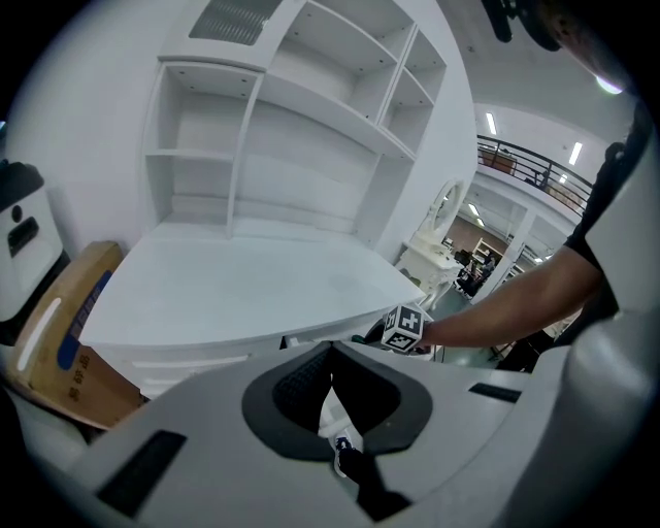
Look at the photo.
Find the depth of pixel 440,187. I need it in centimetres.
Measured from the camera, pixel 440,187 is 120.2 cm away.
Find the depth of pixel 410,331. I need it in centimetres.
Measured from the camera, pixel 410,331 is 28.6 cm away.
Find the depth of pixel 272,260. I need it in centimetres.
Measured from the camera, pixel 272,260 is 44.8 cm away.
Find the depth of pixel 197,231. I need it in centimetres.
Measured from the camera, pixel 197,231 is 42.6 cm away.
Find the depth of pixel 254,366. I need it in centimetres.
Measured from the camera, pixel 254,366 is 6.5 cm away.
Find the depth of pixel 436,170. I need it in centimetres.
Measured from the camera, pixel 436,170 is 104.0 cm away.
